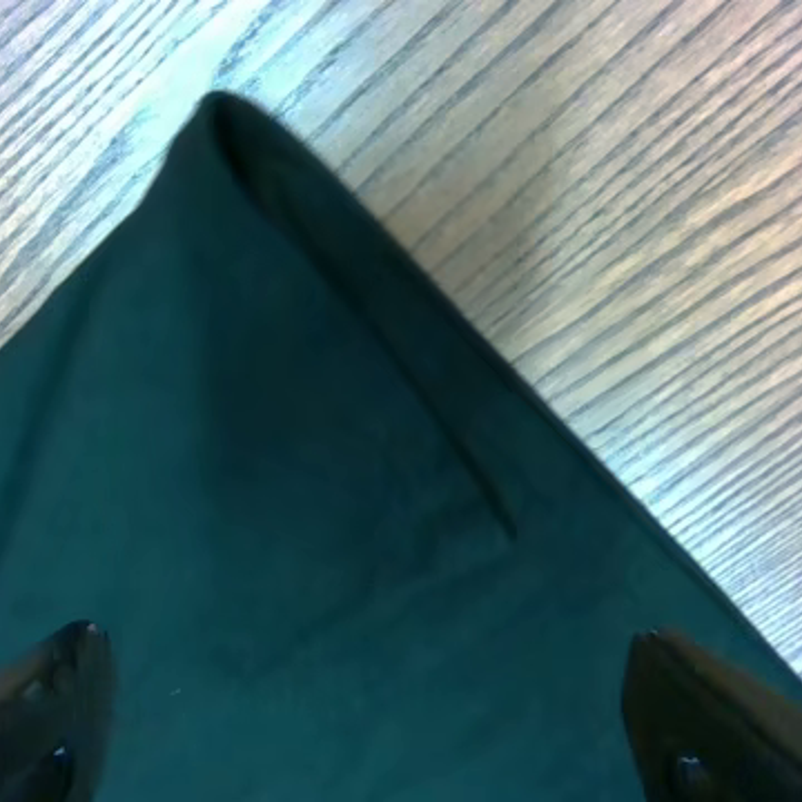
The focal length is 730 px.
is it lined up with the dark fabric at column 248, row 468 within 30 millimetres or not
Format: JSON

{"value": false}

